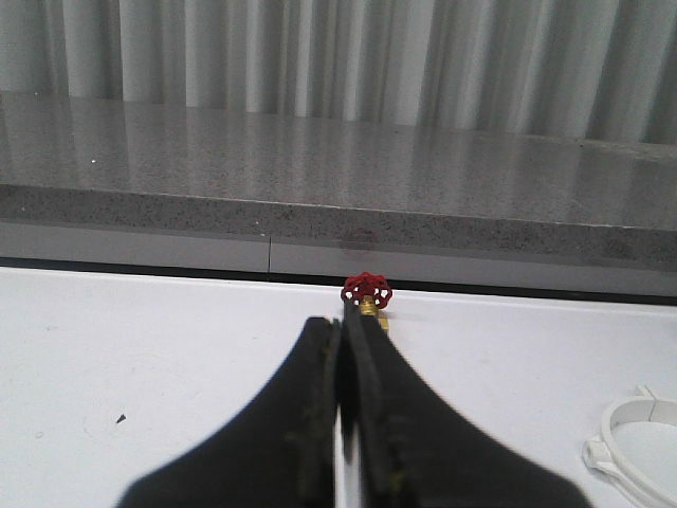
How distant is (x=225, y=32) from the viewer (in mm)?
1049

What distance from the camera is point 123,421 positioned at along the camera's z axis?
14.69 inches

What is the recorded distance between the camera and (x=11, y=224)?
0.56 meters

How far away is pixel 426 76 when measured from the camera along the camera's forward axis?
41.96 inches

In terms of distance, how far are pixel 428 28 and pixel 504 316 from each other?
67.8cm

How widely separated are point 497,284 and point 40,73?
3.442 ft

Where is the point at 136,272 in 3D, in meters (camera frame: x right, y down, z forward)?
(-0.232, 0.048, 0.597)

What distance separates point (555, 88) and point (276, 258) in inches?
31.98

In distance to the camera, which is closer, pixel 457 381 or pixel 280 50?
pixel 457 381

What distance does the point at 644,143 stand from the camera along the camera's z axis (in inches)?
43.73

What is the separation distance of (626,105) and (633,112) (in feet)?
0.07

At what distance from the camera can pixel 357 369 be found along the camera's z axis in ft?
0.31

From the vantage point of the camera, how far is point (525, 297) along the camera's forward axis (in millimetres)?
609

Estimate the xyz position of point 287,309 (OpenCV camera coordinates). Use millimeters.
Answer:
(-54, 82, 539)

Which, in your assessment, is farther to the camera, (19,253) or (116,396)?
(19,253)

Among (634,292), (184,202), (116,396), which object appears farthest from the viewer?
(634,292)

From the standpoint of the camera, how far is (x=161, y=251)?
1.918 feet

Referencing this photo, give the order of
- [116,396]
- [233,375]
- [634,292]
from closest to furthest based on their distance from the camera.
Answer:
1. [116,396]
2. [233,375]
3. [634,292]

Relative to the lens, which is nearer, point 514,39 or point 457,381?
point 457,381

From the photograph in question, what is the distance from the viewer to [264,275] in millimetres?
603

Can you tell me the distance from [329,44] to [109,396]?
841 millimetres

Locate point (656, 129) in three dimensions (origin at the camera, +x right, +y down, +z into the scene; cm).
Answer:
(68.2, -21.7, 112.6)

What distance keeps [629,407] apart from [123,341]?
426 millimetres
